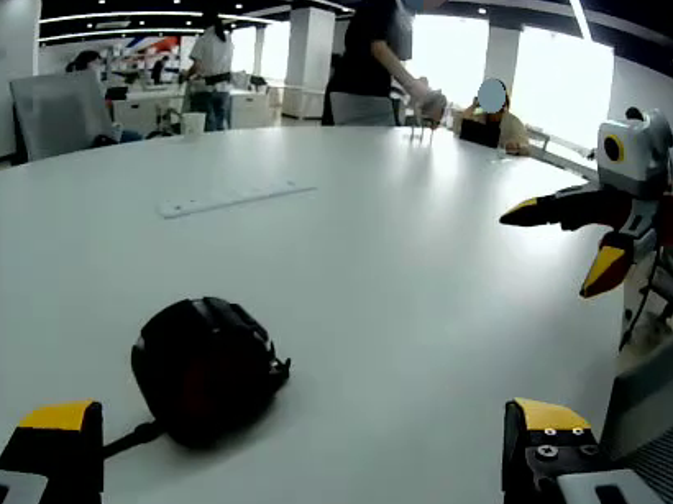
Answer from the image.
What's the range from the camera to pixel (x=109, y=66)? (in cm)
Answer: roughly 433.2 cm
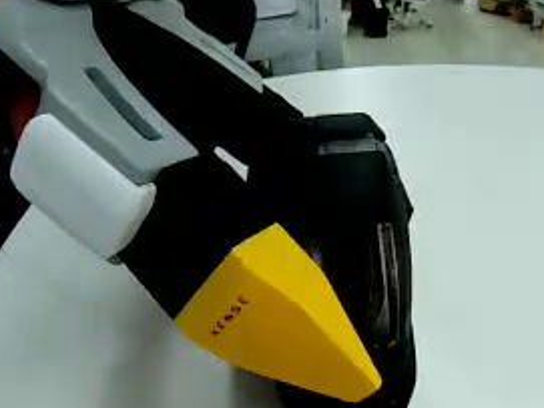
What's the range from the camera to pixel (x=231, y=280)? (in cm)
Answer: roughly 8.2 cm
